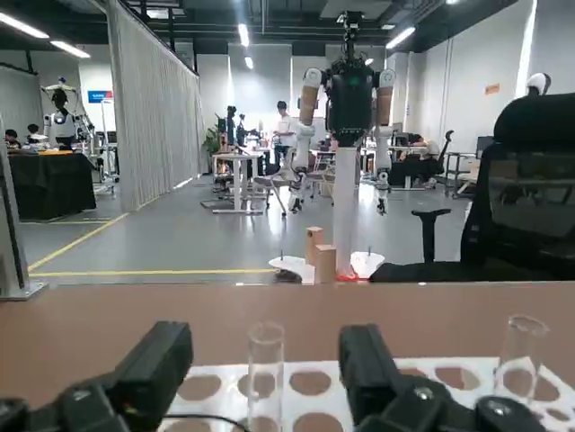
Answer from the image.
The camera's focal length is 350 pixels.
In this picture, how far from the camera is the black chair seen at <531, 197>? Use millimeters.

Roughly 1362mm from the viewpoint.

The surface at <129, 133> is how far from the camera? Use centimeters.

Looks like 447.5cm.

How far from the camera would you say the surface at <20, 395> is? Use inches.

It's about 12.2in away.

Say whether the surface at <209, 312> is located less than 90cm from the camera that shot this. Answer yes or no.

Yes.

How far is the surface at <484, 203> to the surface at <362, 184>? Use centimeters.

Around 580.4cm, point to point.

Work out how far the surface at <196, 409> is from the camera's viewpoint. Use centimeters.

Depth: 17.1cm.

